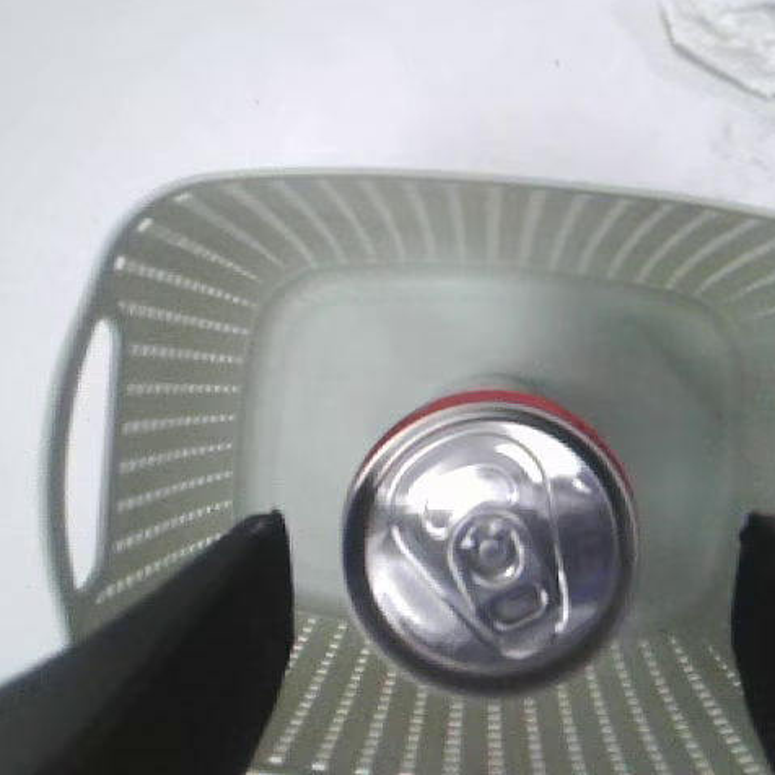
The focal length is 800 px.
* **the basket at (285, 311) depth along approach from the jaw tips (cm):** 17.8
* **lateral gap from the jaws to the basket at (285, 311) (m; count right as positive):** -0.081
